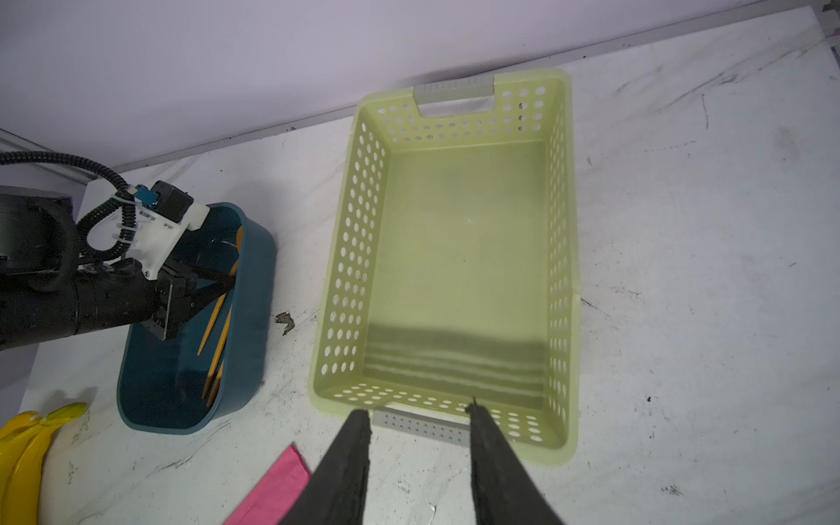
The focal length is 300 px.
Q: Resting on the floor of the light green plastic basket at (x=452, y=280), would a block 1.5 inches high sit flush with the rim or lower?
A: Yes.
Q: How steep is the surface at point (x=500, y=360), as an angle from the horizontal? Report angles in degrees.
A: 1°.
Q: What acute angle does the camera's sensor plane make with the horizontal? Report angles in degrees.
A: 21°.
